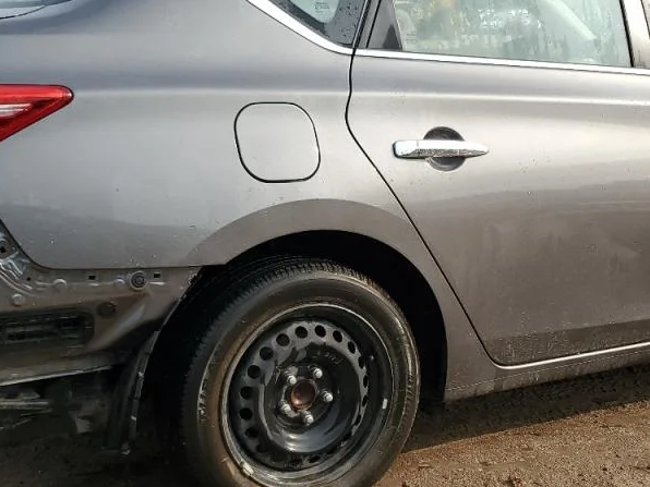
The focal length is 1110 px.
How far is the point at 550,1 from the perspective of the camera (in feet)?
12.0

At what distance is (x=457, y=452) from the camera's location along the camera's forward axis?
3.82 meters

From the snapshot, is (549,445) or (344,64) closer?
(344,64)

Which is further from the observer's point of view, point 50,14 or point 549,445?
point 549,445

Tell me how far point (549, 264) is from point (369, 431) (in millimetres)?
777

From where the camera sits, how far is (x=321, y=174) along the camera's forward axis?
121 inches

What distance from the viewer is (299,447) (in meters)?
3.25

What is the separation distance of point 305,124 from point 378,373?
786 millimetres

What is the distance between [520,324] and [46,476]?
1.62 metres

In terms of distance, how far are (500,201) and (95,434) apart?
1.36m

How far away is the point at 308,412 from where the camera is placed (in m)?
3.26

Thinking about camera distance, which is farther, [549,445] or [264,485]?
[549,445]

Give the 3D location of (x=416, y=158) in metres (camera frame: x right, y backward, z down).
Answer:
(0.26, -3.23, -0.24)

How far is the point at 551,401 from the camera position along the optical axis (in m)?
4.34

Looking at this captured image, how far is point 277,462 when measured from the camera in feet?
10.6

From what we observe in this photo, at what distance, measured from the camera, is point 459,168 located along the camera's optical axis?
3.29 m

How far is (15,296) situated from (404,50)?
52.4 inches

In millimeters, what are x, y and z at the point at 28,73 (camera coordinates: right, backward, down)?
(-716, -2810, -410)

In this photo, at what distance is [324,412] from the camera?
3.31 metres

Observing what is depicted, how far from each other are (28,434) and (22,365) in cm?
27

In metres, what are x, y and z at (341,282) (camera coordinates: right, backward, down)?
(0.05, -3.17, 0.11)
